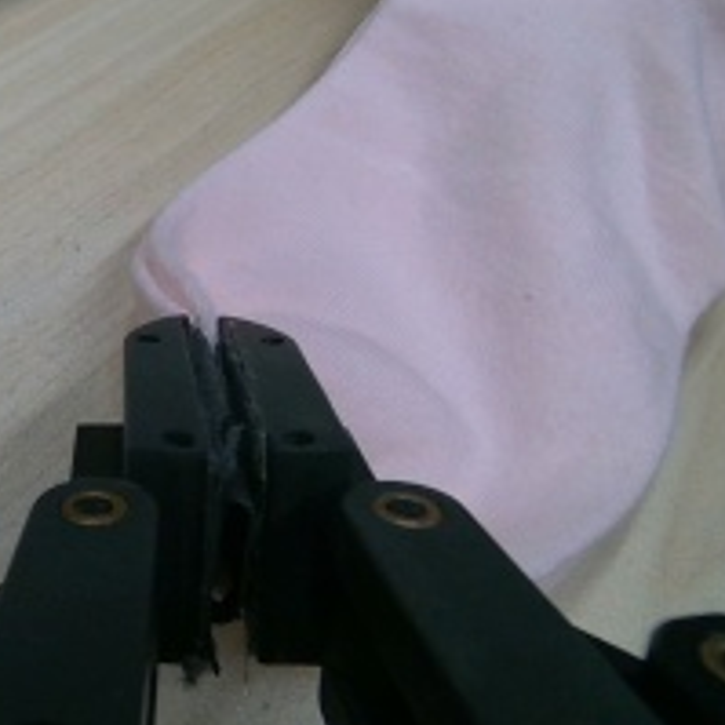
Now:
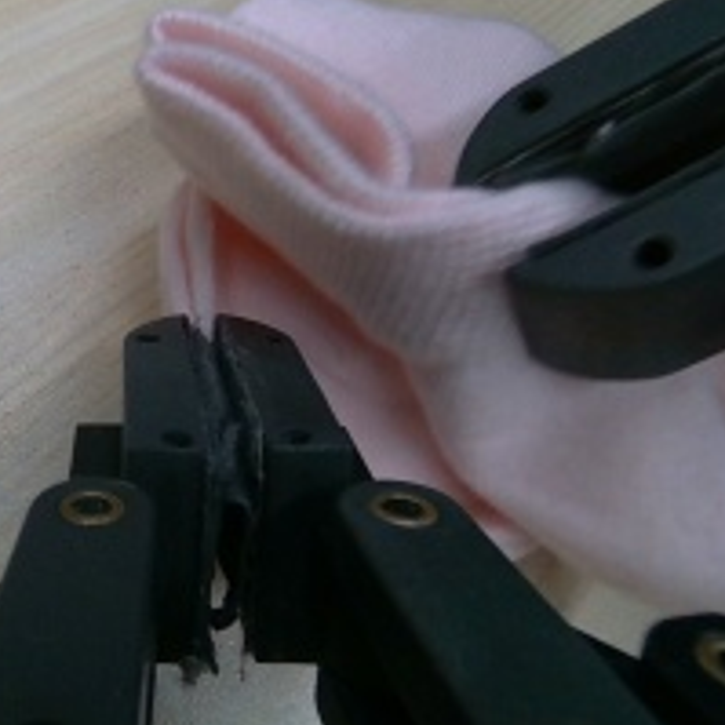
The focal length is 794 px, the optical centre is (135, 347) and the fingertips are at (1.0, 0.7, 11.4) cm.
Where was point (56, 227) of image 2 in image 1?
[21, 279]
